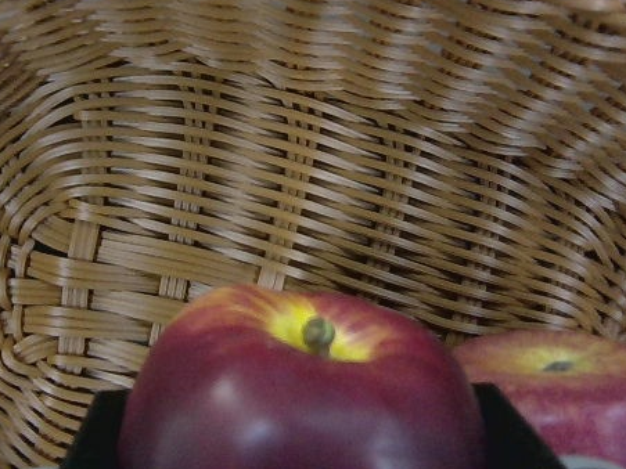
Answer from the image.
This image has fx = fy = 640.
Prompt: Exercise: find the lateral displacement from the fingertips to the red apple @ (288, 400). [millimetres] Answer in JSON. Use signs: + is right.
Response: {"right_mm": -4}

